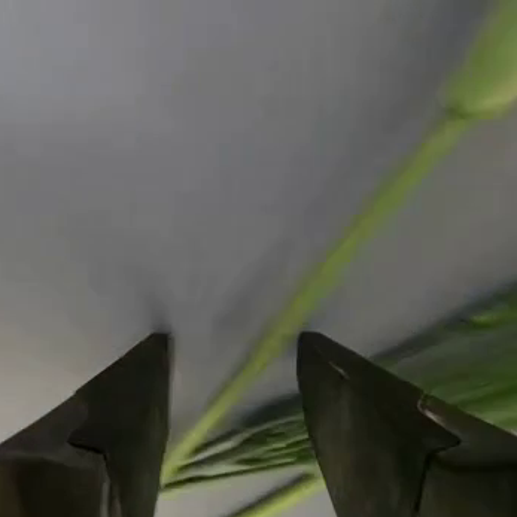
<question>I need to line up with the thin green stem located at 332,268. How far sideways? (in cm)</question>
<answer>right 2.1 cm</answer>
